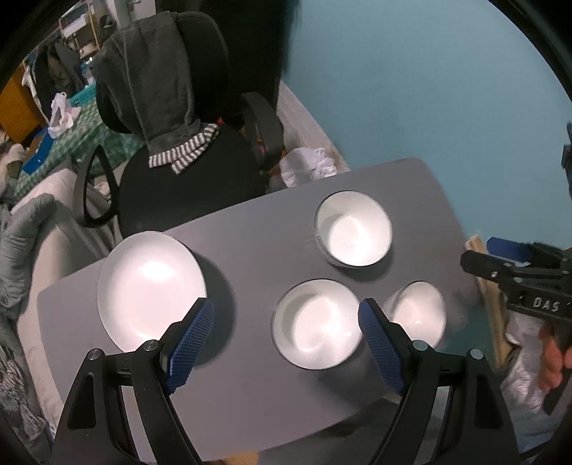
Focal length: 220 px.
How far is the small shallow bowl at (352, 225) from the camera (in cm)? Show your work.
Actual size ≈ 11.0 cm
Edges: (353, 191), (353, 267)
Size in pixels = 267 - 191 = 76 px
Distance = focal length · actual size / size in pixels = 220 · 11.0 / 76 = 31.8 cm
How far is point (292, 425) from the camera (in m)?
0.237
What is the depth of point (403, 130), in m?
0.428
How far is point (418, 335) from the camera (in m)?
0.273
